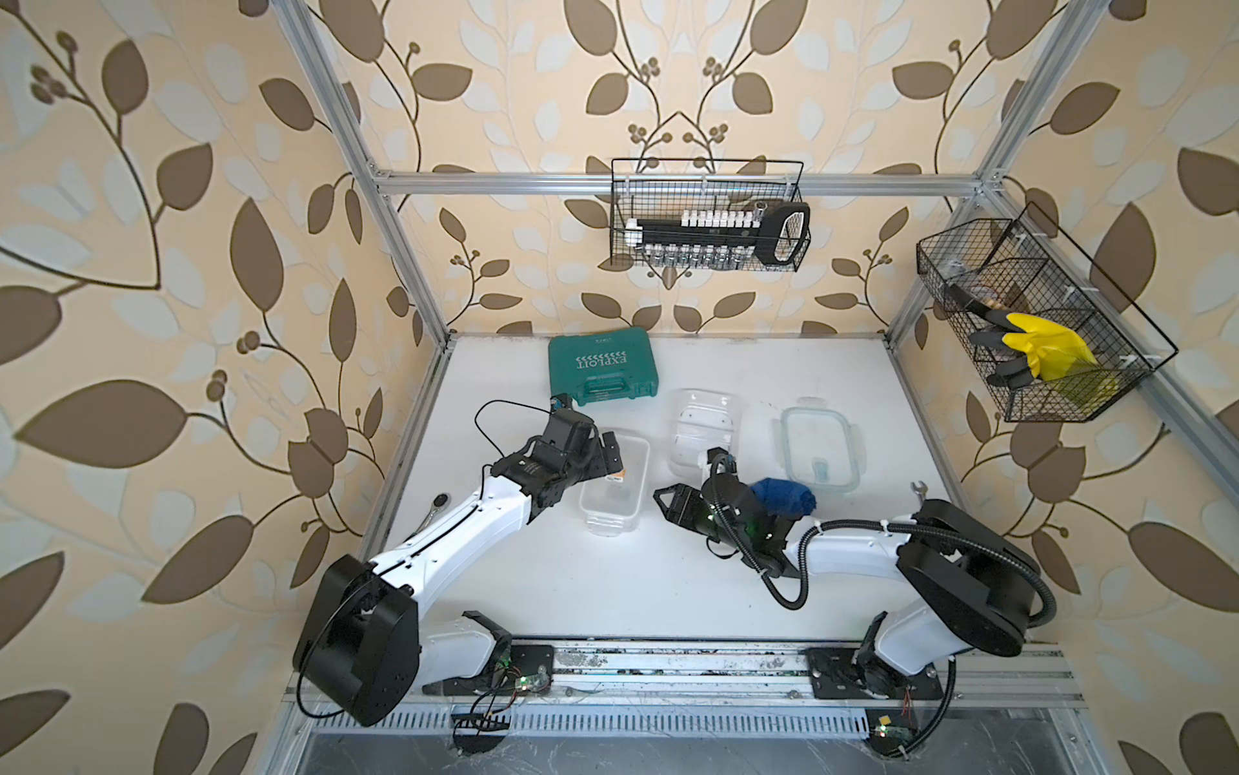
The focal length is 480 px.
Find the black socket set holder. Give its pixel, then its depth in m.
(780, 232), 0.853 m
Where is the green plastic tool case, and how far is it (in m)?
(583, 369), 1.104 m
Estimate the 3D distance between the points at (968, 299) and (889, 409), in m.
0.40
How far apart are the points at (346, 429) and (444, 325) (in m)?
0.43
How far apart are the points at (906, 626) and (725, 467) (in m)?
0.32
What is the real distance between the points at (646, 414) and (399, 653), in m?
0.73
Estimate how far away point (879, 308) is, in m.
1.20
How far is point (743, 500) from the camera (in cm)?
66.4
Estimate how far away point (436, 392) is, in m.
1.14
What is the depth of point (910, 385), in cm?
118.5
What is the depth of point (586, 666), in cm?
75.9
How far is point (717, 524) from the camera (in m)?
0.70
